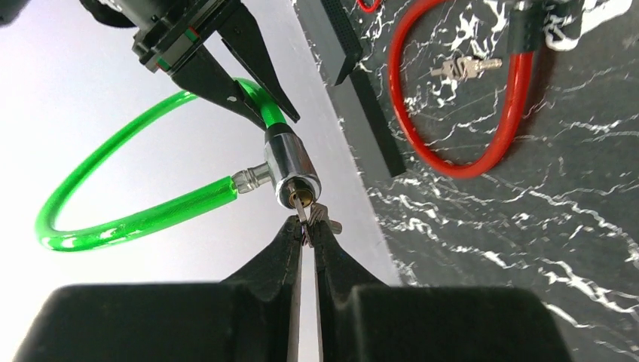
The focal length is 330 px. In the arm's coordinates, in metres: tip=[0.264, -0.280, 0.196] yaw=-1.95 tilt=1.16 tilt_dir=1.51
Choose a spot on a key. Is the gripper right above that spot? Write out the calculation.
Key: pixel (301, 206)
Going straight down, the gripper lands at: (609, 90)
Gap right in the picture ≈ -0.006 m
Gap up in the picture ≈ 0.005 m (measured parallel to the ground, though from here the point appears below the landing spot)
Picture right, in the arm's axes = (cos(yaw), sin(yaw)) = (cos(-1.95), sin(-1.95)) = (-0.370, -0.929)
Picture up, in the arm's axes = (-sin(yaw), cos(yaw)) = (0.929, -0.370)
Move = gap right * picture right + gap up * picture up = -0.006 * (-0.370, -0.929) + 0.005 * (0.929, -0.370) = (0.007, 0.004) m
New position = tip + move = (0.264, -0.280) + (0.007, 0.004) = (0.271, -0.276) m
Distance to move = sqrt(0.007^2 + 0.004^2) = 0.008 m
Lined up (within 0.02 m)? 0.008 < 0.02, so yes
